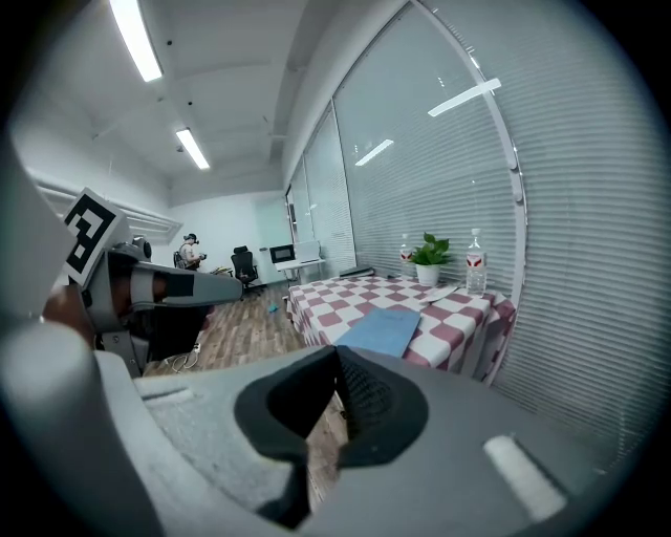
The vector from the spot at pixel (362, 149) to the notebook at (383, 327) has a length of 1.16 metres.
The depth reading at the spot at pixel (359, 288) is 0.74 metres.
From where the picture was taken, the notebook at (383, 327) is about 0.37 metres away.
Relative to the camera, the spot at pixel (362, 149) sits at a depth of 0.97 metres.
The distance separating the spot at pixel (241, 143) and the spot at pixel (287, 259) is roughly 2.93 metres.
